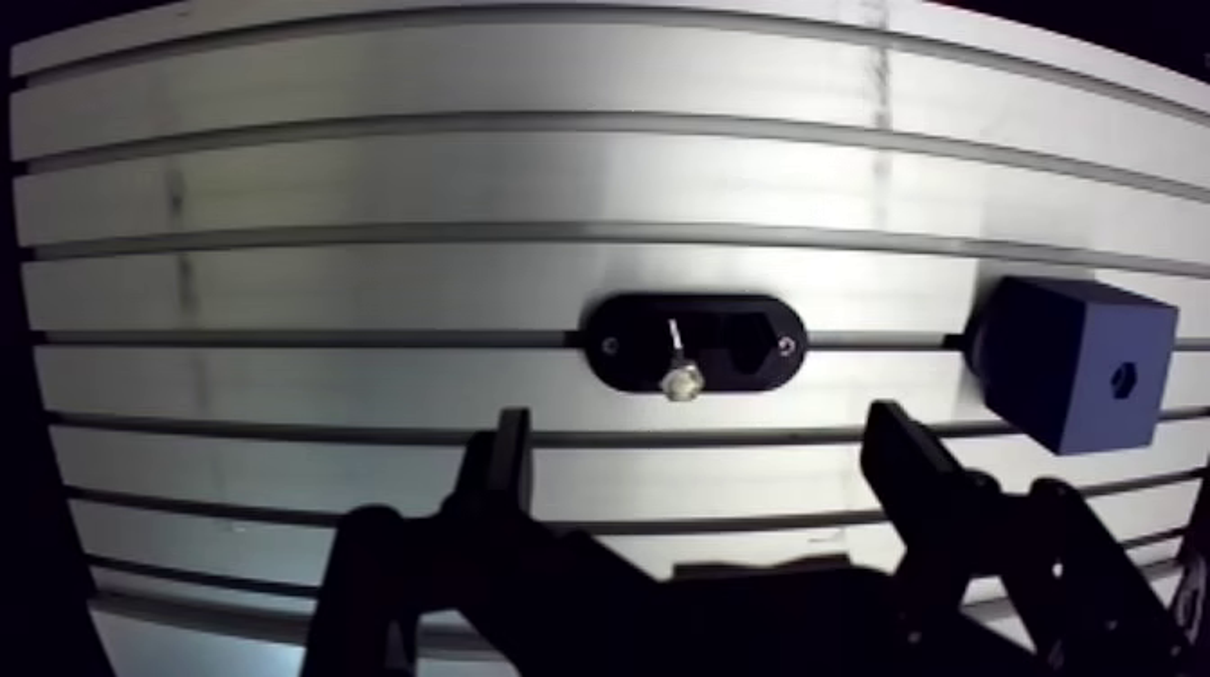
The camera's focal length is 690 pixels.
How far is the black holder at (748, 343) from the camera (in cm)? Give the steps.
Physical size ≈ 10.7 cm
Edge pixels: (578, 347), (807, 347)
Apparent size = 807 - 578 = 229 px
Depth = focal length × physical size / apparent size = 690 × 10.7 / 229 = 32.2 cm
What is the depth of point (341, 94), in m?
0.288
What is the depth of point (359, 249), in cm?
30.7
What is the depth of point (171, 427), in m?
0.334
